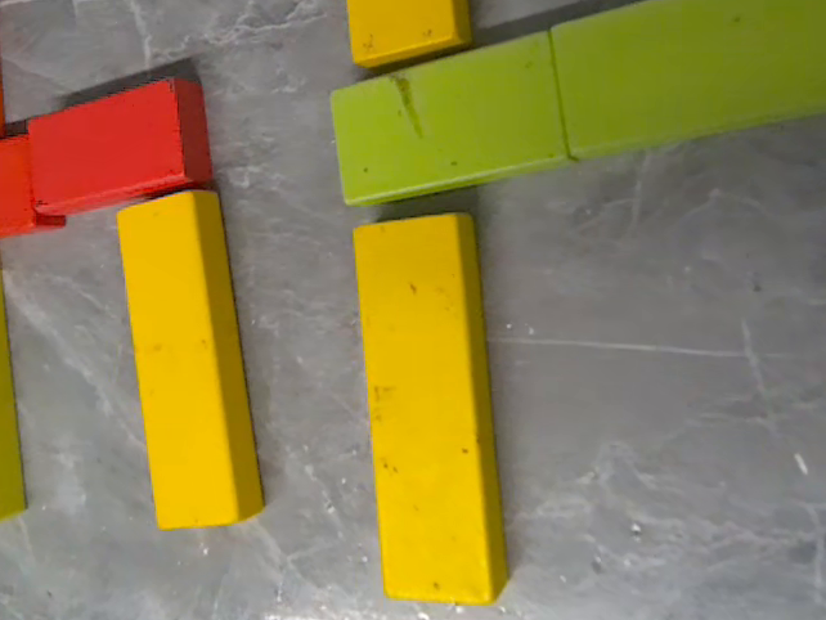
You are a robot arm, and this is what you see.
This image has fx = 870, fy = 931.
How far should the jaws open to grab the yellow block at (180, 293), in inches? That'd be about 1.3 inches.
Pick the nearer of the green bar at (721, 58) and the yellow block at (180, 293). The green bar is closest.
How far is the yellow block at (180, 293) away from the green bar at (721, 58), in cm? About 15.1 centimetres, straight-line.
